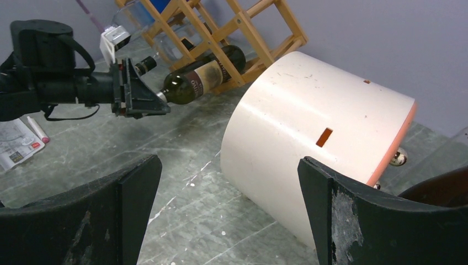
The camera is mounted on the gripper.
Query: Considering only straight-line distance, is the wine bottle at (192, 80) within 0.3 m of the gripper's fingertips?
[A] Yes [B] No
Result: [B] No
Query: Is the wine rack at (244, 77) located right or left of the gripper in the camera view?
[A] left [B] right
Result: [B] right
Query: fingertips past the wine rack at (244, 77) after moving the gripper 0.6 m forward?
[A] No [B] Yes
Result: [B] Yes
